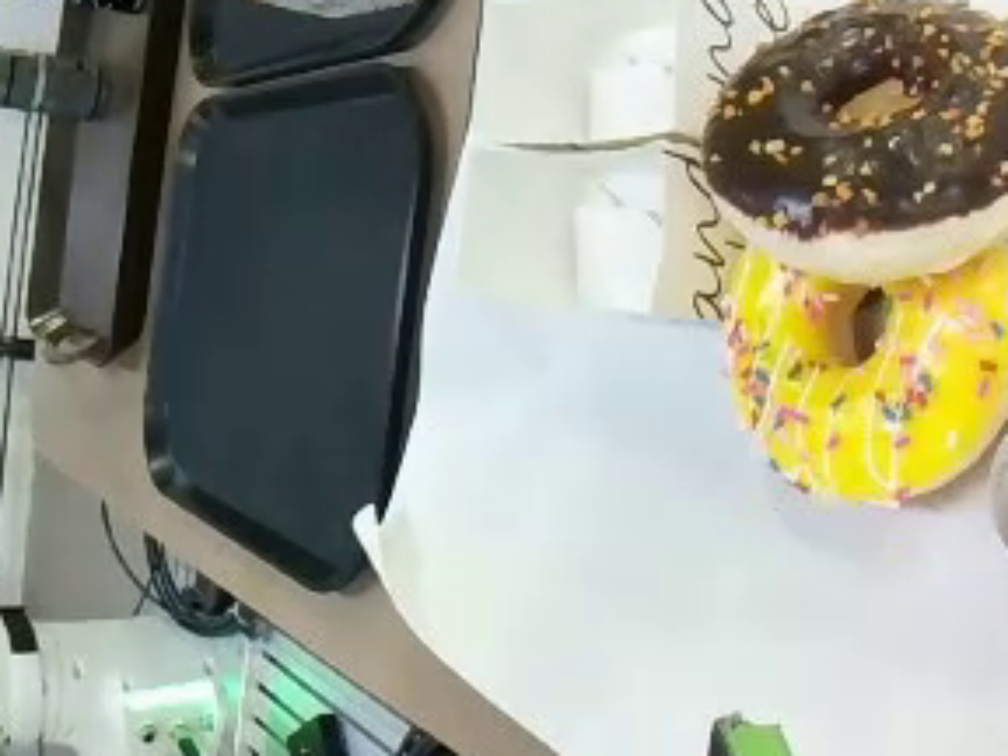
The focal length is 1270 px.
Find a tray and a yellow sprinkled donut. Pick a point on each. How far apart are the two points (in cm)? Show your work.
Tray: at (292, 295), depth ≈ 70.3 cm
Yellow sprinkled donut: at (873, 428), depth ≈ 30.3 cm
Gap across the image ≈ 17.1 cm
Depth gap = 70.3 − 30.3 = 40.0 cm
Total distance = √(gap across the image² + depth gap²) = √(17.1² + 40.0²) = 43.5 cm
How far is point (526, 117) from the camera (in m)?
0.435
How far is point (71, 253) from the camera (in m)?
1.116
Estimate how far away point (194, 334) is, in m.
0.830
